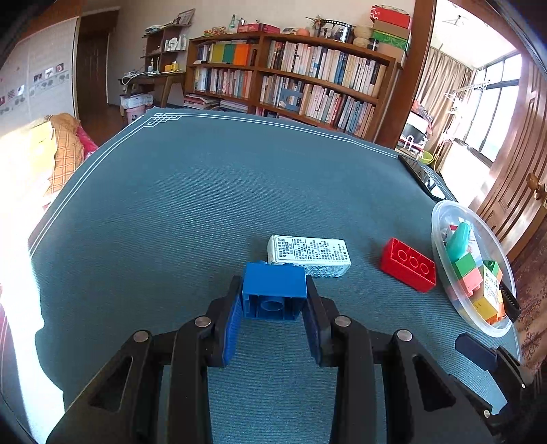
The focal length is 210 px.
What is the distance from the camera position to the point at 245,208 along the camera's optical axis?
21.2 centimetres

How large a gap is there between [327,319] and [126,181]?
0.257 m

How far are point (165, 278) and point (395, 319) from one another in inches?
7.68

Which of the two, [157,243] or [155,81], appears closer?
[157,243]

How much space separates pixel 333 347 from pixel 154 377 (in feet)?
0.219

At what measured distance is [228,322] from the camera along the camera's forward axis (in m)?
0.075

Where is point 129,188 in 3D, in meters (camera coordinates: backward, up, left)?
(-0.204, 0.047, 0.165)

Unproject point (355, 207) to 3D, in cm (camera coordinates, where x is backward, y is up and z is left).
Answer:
(-24.9, 2.7, -10.7)

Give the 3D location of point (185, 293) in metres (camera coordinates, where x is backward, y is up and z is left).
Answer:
(-0.139, -0.048, 0.062)

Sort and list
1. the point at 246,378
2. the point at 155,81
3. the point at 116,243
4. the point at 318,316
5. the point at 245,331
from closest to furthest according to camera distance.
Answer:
the point at 318,316 < the point at 246,378 < the point at 245,331 < the point at 116,243 < the point at 155,81

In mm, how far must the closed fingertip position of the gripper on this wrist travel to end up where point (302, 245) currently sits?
43

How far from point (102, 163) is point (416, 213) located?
0.488m

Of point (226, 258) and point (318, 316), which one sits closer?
point (318, 316)

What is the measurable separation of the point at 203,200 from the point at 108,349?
0.166 meters

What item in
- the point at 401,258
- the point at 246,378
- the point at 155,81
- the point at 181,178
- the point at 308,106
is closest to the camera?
the point at 246,378

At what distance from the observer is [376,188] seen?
0.296 m

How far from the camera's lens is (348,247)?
0.653 feet

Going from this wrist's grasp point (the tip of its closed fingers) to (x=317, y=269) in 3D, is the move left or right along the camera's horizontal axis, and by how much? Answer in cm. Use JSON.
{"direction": "right", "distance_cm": 3.7}

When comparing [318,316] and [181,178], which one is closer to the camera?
[318,316]

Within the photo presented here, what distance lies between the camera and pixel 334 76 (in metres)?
0.905

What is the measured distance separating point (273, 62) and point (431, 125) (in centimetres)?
412.0

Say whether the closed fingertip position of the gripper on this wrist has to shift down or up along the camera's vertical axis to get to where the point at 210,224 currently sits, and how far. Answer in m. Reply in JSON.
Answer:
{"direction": "up", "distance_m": 0.038}

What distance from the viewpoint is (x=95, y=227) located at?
158mm

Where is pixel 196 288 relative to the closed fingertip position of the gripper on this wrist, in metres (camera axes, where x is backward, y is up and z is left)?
(-0.014, -0.010, 0.054)

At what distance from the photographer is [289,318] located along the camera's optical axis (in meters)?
0.113

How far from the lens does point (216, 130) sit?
0.339 m

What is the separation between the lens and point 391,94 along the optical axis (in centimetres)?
87.8
